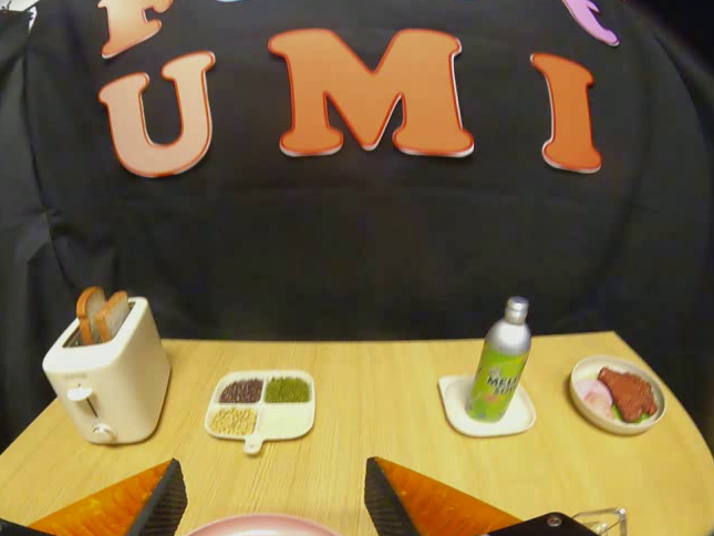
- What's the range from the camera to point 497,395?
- Around 43.8 centimetres.
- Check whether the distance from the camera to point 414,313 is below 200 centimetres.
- Yes.
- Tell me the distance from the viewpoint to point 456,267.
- I'd say 71.6 centimetres.
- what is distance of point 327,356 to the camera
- The camera is 66.6 centimetres from point 327,356.
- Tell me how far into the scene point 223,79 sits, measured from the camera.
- Looks like 57.1 centimetres.
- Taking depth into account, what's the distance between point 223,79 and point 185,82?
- roughly 7.9 centimetres
